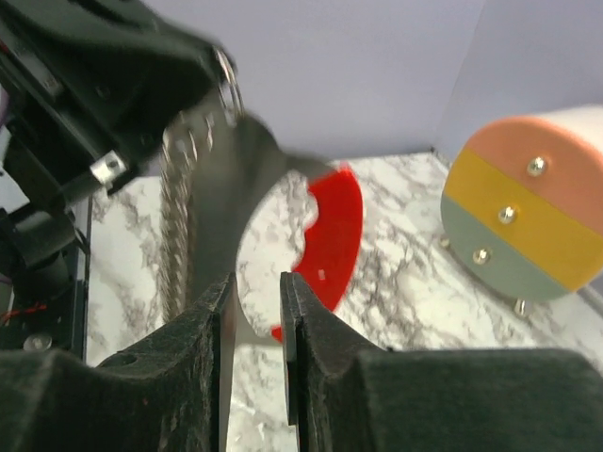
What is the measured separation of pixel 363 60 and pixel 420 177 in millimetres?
257

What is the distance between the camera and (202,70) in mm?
145

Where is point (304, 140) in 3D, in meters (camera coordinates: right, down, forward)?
(0.005, -0.177, 0.851)

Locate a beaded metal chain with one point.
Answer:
(176, 226)

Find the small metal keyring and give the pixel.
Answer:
(230, 81)

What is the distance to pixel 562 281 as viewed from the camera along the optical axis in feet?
1.680

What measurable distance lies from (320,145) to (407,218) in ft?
0.841

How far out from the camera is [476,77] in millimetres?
830

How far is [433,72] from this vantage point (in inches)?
33.51

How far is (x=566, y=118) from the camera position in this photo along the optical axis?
518mm

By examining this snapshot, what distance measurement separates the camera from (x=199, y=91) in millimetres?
155

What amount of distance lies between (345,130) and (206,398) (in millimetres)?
832

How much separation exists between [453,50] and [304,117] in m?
0.329

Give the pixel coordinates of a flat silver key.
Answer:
(239, 188)

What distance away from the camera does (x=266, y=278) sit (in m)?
0.585

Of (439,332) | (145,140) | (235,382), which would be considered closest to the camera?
(145,140)

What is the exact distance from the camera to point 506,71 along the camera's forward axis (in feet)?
2.503

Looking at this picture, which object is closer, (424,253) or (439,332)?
(439,332)

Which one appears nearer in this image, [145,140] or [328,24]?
[145,140]

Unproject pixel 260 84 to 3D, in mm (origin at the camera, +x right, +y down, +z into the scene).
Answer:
(-76, -258, 740)
